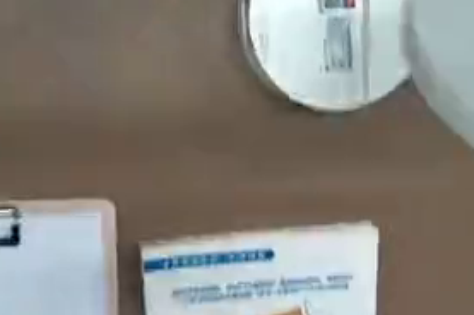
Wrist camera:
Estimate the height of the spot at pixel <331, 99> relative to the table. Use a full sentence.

Measured up from the table, the spot at pixel <331, 99> is at 1.3 inches.

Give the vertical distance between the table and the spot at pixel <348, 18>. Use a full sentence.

Measured up from the table, the spot at pixel <348, 18> is at 1.0 inches.

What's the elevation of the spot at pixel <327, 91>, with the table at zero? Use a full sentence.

Measured up from the table, the spot at pixel <327, 91> is at 1.3 inches.

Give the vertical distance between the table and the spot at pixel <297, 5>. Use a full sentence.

The spot at pixel <297, 5> is 1.4 inches above the table.

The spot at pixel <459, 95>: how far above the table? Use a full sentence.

Measured up from the table, the spot at pixel <459, 95> is at 11.0 inches.

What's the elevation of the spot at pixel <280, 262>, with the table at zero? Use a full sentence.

The spot at pixel <280, 262> is 0.6 inches above the table.

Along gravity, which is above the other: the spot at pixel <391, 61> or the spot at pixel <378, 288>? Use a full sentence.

The one that's higher is the spot at pixel <391, 61>.

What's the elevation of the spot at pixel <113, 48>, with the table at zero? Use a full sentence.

Measured up from the table, the spot at pixel <113, 48> is at 0.0 inches.

